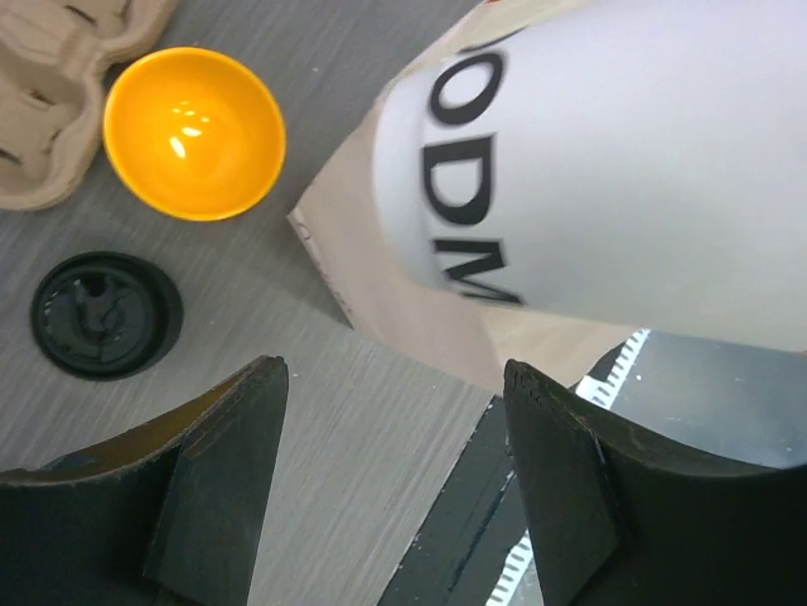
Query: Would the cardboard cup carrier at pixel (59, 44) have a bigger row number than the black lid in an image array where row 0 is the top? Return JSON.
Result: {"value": "no"}
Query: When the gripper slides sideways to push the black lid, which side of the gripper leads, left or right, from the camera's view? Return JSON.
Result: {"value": "left"}
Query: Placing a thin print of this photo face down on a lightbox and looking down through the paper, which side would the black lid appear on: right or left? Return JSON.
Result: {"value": "right"}
